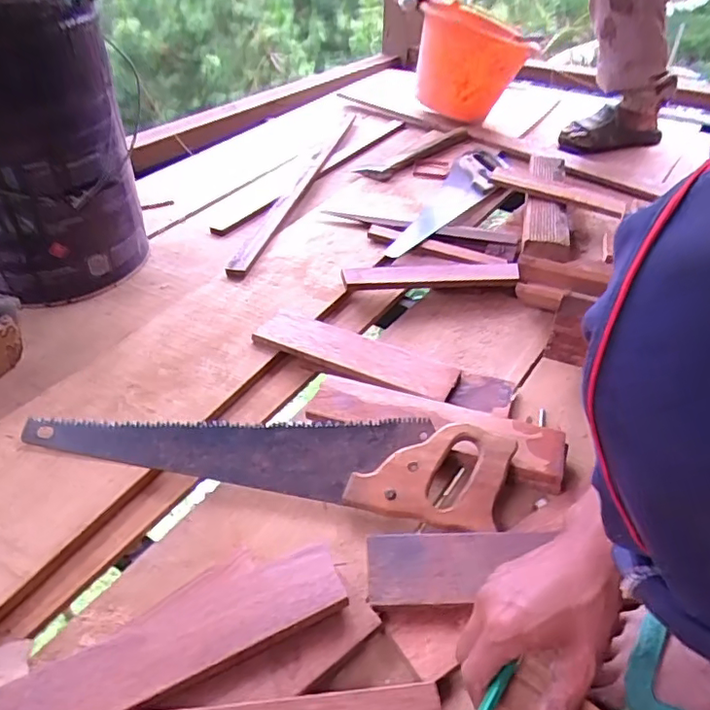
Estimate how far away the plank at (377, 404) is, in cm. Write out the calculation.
Endpoints: (320, 387), (566, 464)
Physical size ≈ 27.8 cm
Size in pixels = √((566 − 320)² + (464 − 387)²) = 258 px
Focal length ≈ 570 px
Distance from the camera = focal length × physical size / size in pixels = 570 × 27.8 / 258 = 61.4 cm
